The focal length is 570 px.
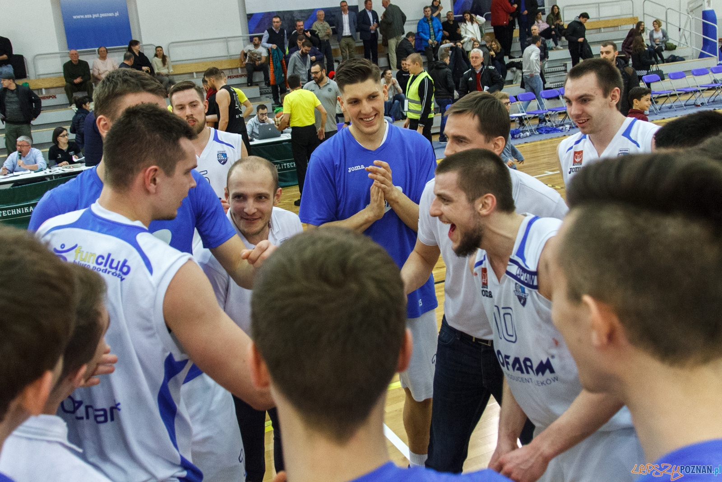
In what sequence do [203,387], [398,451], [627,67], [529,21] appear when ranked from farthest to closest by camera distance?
[529,21], [627,67], [398,451], [203,387]

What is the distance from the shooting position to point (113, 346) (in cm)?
169

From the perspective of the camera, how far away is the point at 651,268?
1.03 m

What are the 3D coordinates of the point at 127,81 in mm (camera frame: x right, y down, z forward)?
(-1182, -806, 2883)

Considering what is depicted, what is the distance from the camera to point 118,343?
1.69m

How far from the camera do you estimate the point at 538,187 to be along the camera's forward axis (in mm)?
2607

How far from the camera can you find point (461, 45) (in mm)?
16344

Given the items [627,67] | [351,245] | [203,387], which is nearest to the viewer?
[351,245]

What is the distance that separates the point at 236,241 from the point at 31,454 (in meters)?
1.54

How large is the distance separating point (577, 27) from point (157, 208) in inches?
696

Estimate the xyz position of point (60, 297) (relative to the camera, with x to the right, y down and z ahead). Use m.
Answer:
(-0.61, 0.11, 1.15)

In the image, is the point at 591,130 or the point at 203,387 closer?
the point at 203,387

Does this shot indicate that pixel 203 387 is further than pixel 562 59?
No

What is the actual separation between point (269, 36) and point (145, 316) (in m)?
16.2

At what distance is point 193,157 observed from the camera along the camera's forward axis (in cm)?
216

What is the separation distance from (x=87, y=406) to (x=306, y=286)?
3.66 feet

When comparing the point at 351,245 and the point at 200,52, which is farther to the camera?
the point at 200,52

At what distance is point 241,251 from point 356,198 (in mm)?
872

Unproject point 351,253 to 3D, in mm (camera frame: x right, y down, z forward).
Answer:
(-17, 22, 1012)

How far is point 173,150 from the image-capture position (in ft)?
6.76

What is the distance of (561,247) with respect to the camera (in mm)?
1197

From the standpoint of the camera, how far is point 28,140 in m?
11.7

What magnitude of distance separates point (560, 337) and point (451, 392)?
89 cm
